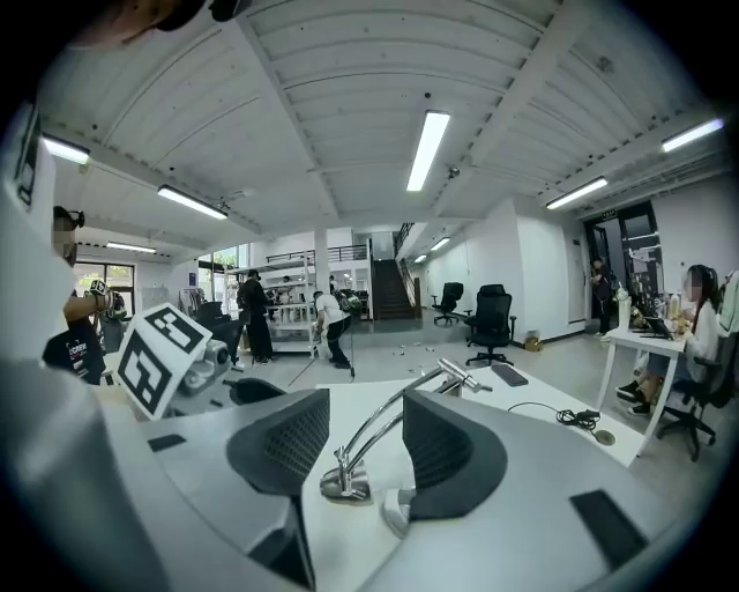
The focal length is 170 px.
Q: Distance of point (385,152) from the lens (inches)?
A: 70.5
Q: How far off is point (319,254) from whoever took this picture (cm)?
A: 346.5
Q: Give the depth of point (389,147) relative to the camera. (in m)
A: 1.715
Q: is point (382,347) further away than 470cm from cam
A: Nope.
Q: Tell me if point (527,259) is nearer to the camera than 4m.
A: Yep.
